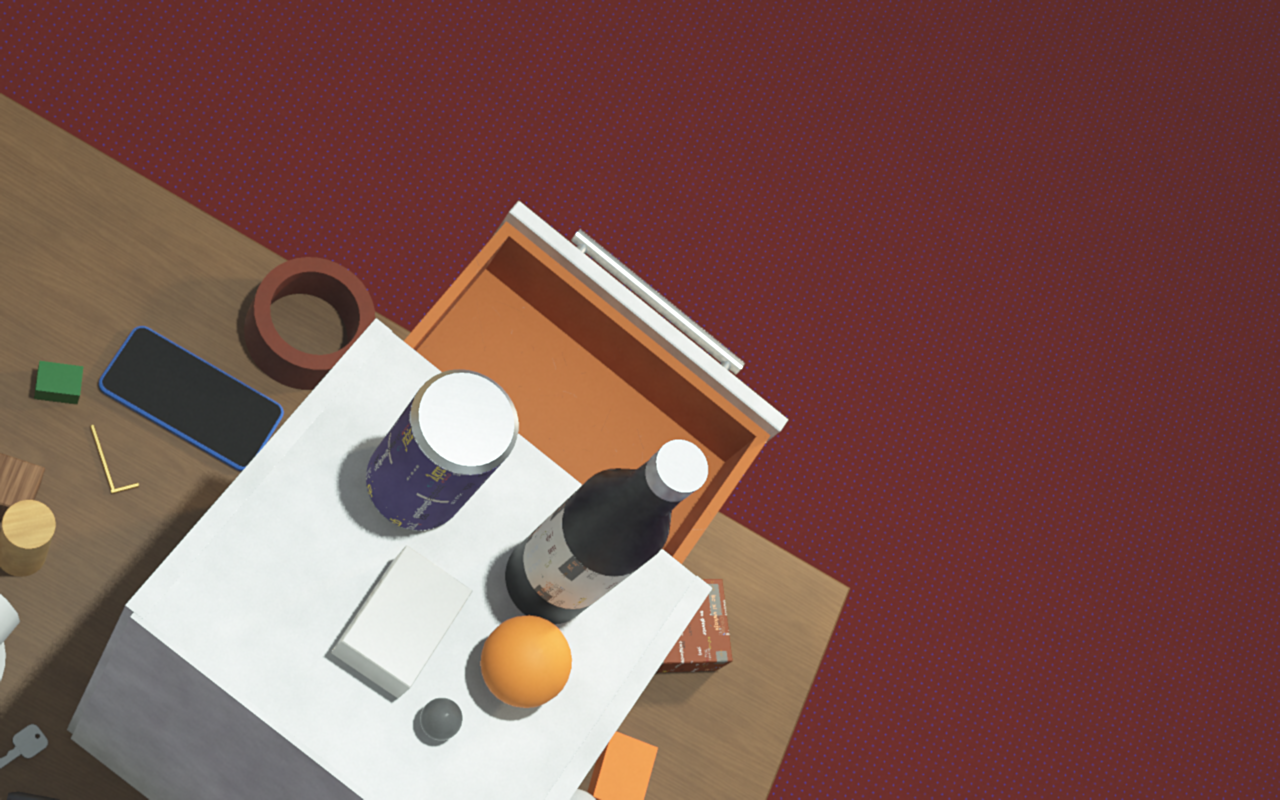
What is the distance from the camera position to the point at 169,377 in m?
1.575

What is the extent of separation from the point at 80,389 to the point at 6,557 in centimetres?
15.5

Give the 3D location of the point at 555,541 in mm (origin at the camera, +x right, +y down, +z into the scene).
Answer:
(-50, 85, 1138)

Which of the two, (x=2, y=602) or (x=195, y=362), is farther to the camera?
(x=195, y=362)

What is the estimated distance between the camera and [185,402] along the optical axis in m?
1.572

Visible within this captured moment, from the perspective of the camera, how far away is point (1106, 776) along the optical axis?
2821 millimetres

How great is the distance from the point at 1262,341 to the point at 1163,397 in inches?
9.98

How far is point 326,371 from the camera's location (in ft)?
5.215

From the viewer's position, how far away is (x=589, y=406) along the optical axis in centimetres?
139.2

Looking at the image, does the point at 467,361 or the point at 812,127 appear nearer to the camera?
the point at 467,361

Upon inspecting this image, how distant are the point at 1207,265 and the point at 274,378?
2.089 metres

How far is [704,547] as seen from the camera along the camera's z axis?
170.7 centimetres

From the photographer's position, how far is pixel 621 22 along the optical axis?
9.809ft

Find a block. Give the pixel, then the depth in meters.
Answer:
(58, 382), 1.527 meters

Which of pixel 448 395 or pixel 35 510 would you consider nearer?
pixel 448 395

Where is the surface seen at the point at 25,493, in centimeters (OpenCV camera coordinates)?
(-47.4, 7.2, 146.8)

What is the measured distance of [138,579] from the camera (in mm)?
1516

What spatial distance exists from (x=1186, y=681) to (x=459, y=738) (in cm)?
200.9
